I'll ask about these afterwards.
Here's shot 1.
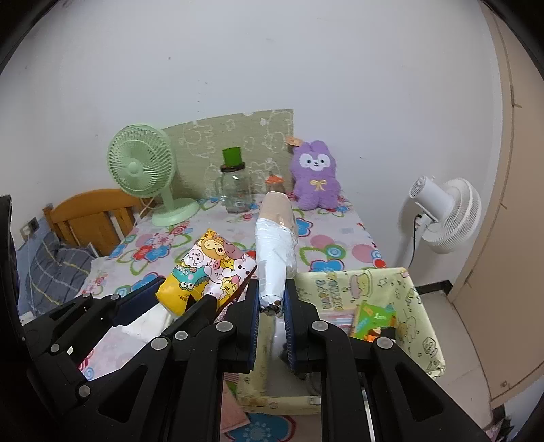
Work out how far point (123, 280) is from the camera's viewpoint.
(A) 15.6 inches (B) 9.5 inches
(A) 15.6 inches
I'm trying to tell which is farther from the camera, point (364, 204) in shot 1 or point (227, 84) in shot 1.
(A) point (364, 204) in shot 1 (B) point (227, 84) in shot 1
(A) point (364, 204) in shot 1
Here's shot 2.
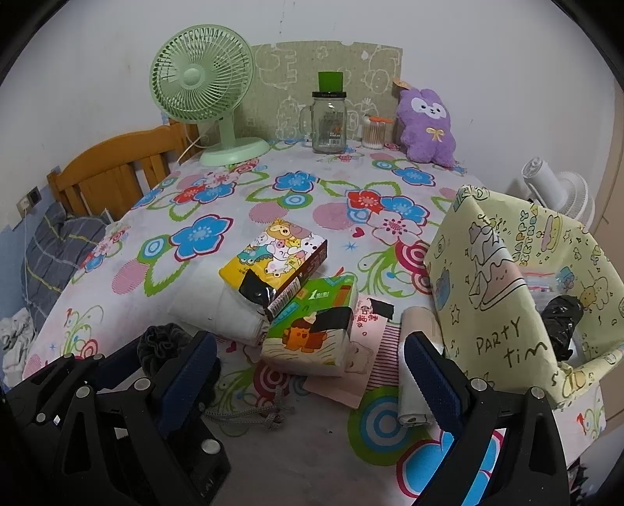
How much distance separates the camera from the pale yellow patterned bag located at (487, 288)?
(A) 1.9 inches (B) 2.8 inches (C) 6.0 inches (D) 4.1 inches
(D) 4.1 inches
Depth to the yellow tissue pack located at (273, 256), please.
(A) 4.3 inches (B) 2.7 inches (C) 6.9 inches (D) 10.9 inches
(C) 6.9 inches
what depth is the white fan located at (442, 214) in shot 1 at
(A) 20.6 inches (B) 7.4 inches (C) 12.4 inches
(A) 20.6 inches
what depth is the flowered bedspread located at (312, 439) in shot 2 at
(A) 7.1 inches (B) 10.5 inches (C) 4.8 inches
(C) 4.8 inches
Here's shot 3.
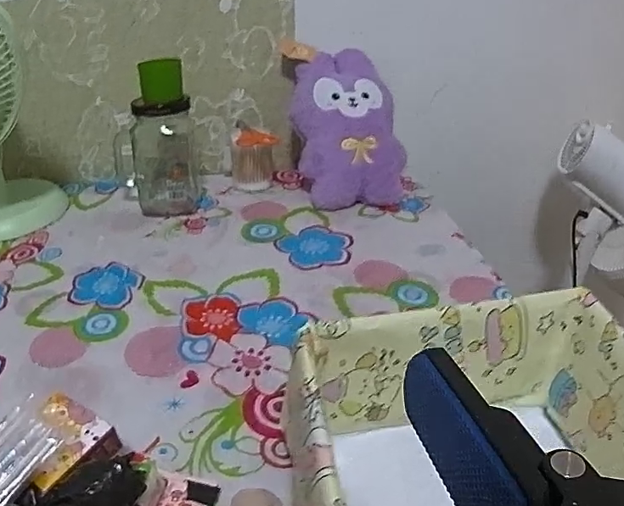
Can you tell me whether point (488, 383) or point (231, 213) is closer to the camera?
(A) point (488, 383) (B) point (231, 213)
(A) point (488, 383)
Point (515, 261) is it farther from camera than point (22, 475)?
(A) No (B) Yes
(B) Yes
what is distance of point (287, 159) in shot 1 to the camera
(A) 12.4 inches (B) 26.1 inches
(B) 26.1 inches
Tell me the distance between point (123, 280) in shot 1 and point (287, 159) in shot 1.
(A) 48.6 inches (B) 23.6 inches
(B) 23.6 inches
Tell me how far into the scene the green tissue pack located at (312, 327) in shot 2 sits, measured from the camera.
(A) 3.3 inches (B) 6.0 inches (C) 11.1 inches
(B) 6.0 inches
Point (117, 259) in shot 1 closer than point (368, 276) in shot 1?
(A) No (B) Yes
(A) No
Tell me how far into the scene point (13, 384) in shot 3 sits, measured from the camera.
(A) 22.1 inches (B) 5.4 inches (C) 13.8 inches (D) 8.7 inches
(C) 13.8 inches
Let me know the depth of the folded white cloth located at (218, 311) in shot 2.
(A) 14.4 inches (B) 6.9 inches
(B) 6.9 inches
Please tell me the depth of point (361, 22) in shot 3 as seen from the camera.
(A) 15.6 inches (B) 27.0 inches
(B) 27.0 inches
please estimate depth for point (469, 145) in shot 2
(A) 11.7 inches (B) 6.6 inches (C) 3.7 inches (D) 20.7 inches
(D) 20.7 inches
